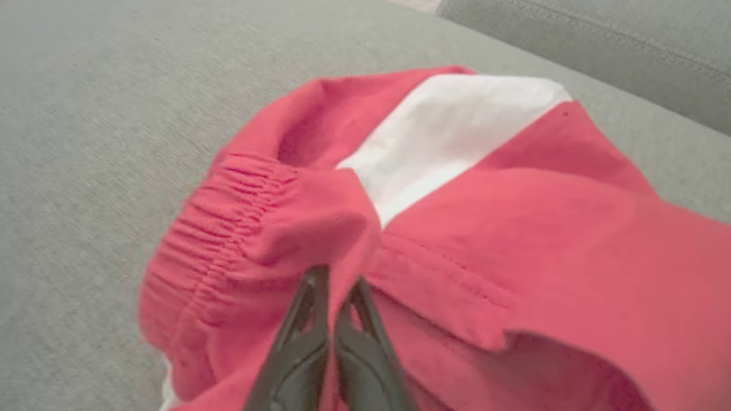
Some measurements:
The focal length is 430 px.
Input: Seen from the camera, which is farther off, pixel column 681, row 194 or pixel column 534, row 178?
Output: pixel column 681, row 194
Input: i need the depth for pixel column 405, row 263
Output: about 116 millimetres
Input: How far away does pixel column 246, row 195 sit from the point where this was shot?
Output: about 128 millimetres
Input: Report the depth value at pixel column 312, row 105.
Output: about 181 millimetres
